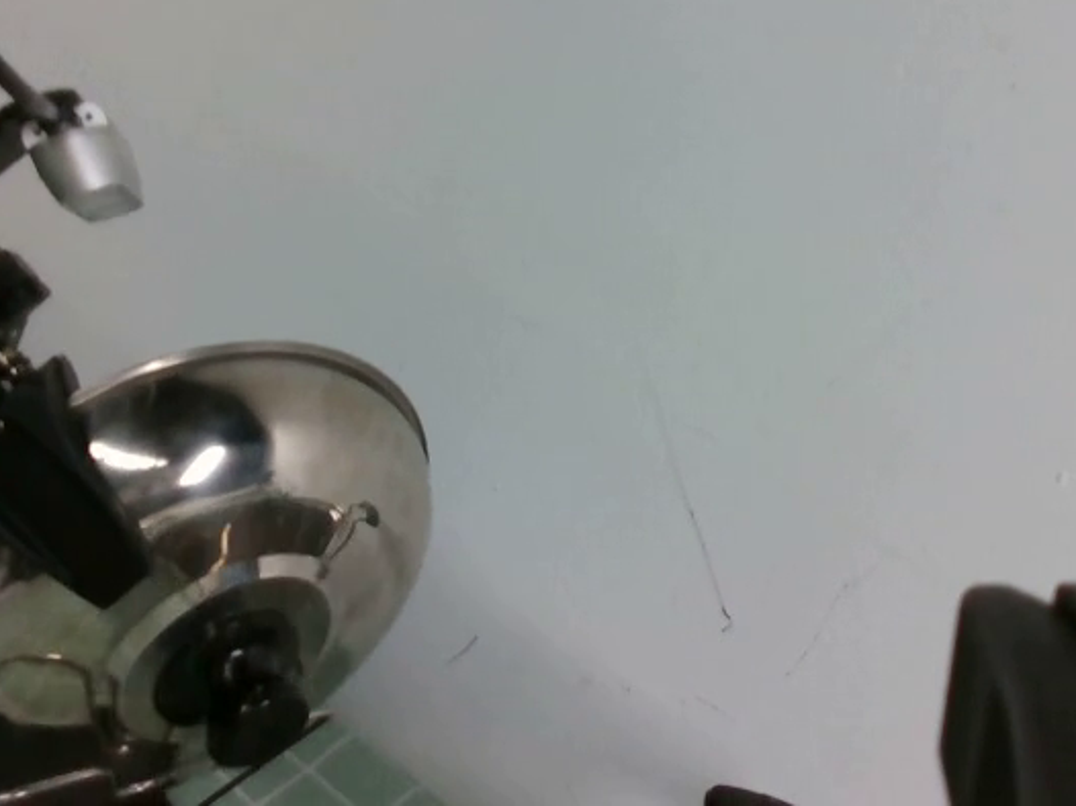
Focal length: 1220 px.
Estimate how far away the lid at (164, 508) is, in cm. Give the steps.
Real size ≈ 13.0 cm
Endpoints: (164, 359), (164, 741)
Size in the image = 741 - 359 = 382 px
Distance from the camera = focal length * real size / size in the image = 1220 * 13.0 / 382 = 41.5 cm
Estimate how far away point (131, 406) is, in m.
0.39
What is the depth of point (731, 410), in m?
0.56
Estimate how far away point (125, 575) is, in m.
0.37
